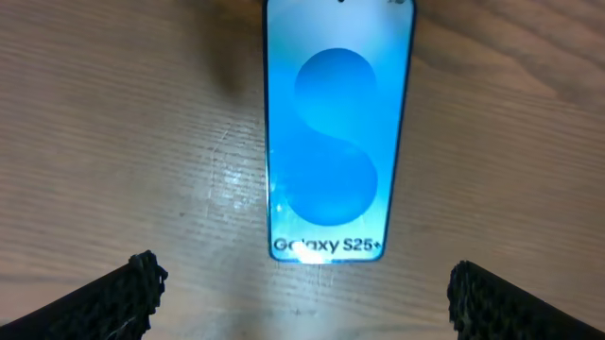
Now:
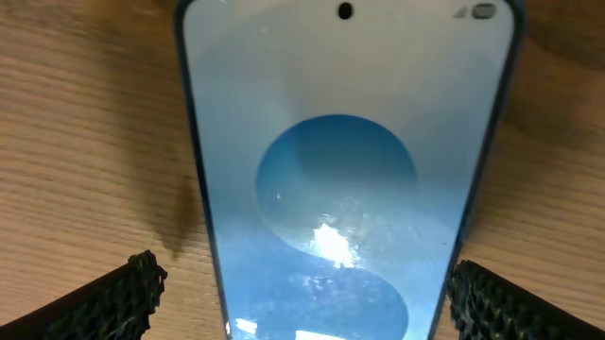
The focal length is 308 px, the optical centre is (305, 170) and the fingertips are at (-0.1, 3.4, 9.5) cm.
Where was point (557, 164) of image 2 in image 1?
[448, 83]
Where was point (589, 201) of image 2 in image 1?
[465, 104]
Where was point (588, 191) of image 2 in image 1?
[464, 98]
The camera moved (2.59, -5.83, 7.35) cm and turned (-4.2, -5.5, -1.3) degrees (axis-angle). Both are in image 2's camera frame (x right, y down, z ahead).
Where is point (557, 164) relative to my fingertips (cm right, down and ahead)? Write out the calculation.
In image 1: (448, 83)
Lens distortion: small
Without the rotation = (448, 83) rotated by (4.2, 5.5, 1.3) degrees = (492, 57)
Disparity in y = 57 - 164 = -107 px
Pixels from centre = 57 - 170 = -113 px
Depth = (focal length · move down - pixels from centre · move ahead) / disparity = (308 · (-5.83) - (-113) · 7.35) / (-107) = (-1795.64 - (-830.55)) / (-107) = -965.09 / (-107) = 9.0 cm
Right of the camera = (x - centre x) · depth / focal length = (557 - 305) · 9.0 / 308 = 7.4 cm
Down from the camera = (y - centre y) · depth / focal length = (164 - 170) · 9.0 / 308 = -0.2 cm
From the fingertips = (right, down, depth) - fingertips = (7.4, -0.2, 9.0) - (-0.1, 3.4, 9.5) = (7.5, -3.6, -0.5) cm
Between the fingers? no
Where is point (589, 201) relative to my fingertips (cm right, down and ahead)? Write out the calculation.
In image 1: (465, 104)
Lens distortion: small
Without the rotation = (465, 104) rotated by (4.2, 5.5, 1.3) degrees = (510, 80)
Disparity in y = 80 - 201 = -121 px
Pixels from centre = 80 - 170 = -90 px
Depth = (focal length · move down - pixels from centre · move ahead) / disparity = (308 · (-5.83) - (-90) · 7.35) / (-121) = (-1795.64 - (-661.5)) / (-121) = -1134.14 / (-121) = 9.4 cm
Right of the camera = (x - centre x) · depth / focal length = (589 - 305) · 9.4 / 308 = 8.7 cm
Down from the camera = (y - centre y) · depth / focal length = (201 - 170) · 9.4 / 308 = 0.9 cm
From the fingertips = (right, down, depth) - fingertips = (8.7, 0.9, 9.4) - (-0.1, 3.4, 9.5) = (8.8, -2.5, -0.1) cm
Between the fingers? no
